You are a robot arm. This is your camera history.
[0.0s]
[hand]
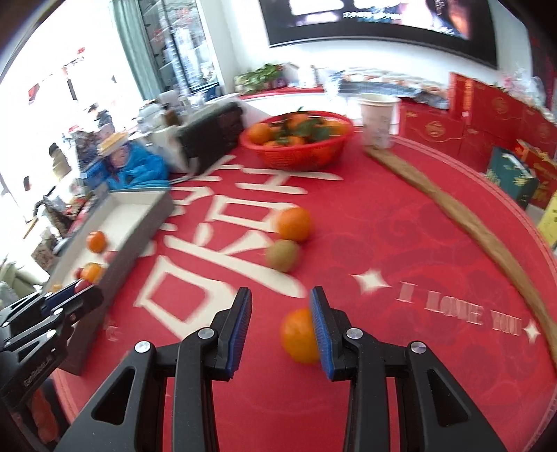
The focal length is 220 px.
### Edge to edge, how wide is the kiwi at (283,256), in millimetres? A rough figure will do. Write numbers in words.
twenty-eight millimetres

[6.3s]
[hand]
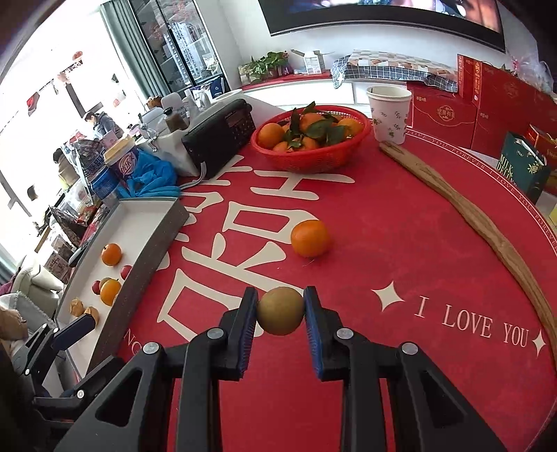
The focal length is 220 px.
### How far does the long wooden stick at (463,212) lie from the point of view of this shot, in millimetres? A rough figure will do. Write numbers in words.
one hundred sixty-nine millimetres

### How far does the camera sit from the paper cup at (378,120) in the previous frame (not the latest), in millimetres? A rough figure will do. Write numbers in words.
two hundred sixty-one millimetres

